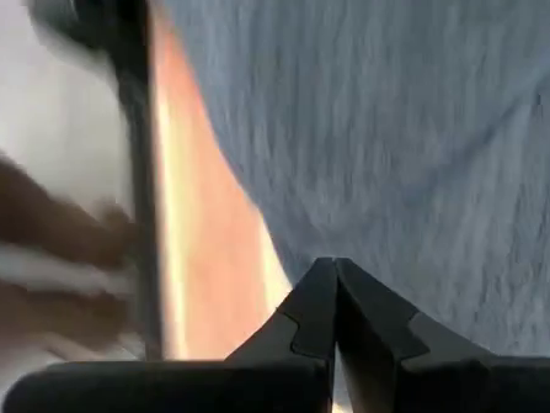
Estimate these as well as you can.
Query: Quick one: depth of the spot at pixel <201, 65>? Round it.
Result: ~21 centimetres
Query: Estimate the distance from the camera to the spot at pixel <526, 249>. Round it.
Result: ~14 centimetres
Query: distance from camera to the spot at pixel <241, 397>? Round it.
Result: ~3 centimetres
Query: camera to the spot at pixel <453, 260> distance pls
Round it.
Result: ~15 centimetres
